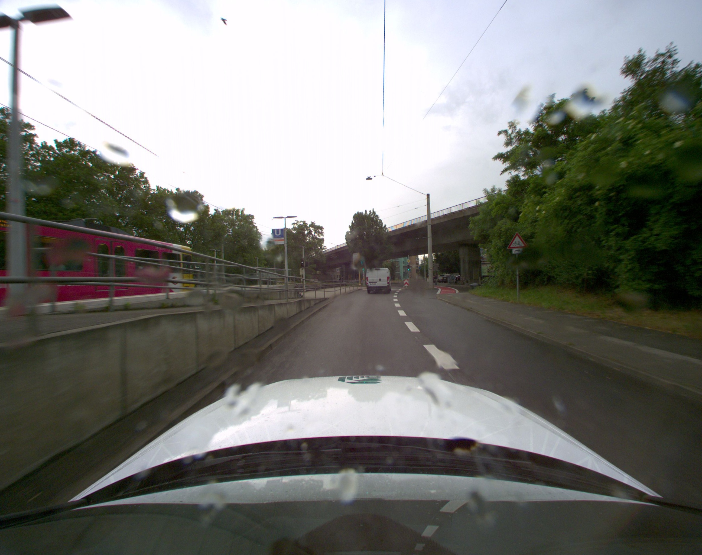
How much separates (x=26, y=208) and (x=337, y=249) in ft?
226

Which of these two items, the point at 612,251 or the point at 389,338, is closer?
the point at 389,338

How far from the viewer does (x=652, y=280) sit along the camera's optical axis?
6967 millimetres

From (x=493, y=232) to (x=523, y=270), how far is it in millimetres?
2615

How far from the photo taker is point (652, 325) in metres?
6.08

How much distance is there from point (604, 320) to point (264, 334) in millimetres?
9024

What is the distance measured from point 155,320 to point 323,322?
5.93 meters

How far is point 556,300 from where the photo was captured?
32.7ft

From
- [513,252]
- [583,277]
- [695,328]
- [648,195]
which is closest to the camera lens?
[695,328]

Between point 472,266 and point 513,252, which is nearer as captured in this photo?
point 513,252

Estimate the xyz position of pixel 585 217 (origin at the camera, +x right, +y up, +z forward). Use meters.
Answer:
(6.87, 1.73, 7.86)

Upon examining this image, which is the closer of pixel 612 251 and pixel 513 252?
pixel 612 251

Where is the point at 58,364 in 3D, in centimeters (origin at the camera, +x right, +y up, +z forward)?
(-231, -68, 205)

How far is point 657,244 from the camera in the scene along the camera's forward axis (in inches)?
229

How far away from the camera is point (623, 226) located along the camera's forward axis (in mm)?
7112

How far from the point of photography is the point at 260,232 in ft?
181

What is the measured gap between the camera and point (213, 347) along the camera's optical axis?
14.1 ft

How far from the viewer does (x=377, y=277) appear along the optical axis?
22.4 metres

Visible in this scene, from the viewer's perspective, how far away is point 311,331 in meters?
7.34

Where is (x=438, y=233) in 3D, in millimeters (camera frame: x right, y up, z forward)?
(13388, 6869, 42740)

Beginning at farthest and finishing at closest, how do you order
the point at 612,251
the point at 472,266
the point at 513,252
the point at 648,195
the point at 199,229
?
the point at 472,266
the point at 199,229
the point at 513,252
the point at 612,251
the point at 648,195

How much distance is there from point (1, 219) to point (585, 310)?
11.6m

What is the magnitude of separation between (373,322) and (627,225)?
7.46m
